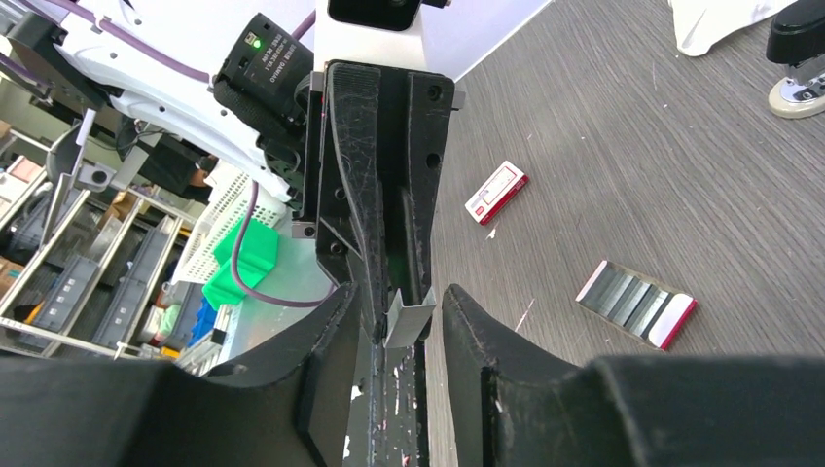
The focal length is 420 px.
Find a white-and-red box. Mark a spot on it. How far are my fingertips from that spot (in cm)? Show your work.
Where the fingertips would meet: pixel (398, 289), depth: about 14.9 cm
White-and-red box: pixel (508, 179), depth: about 43.8 cm
Ahead = object depth - fingertip depth = 43.8 - 14.9 = 28.9 cm
Right of the fingertips: about 10.8 cm
Down from the fingertips: about -8.0 cm
Total distance = sqrt(ahead^2 + right^2 + down^2) = sqrt(28.9^2 + 10.8^2 + (-8.0)^2) = 31.9 cm
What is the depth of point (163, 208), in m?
3.852
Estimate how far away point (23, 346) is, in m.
3.017
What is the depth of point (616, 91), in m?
0.405
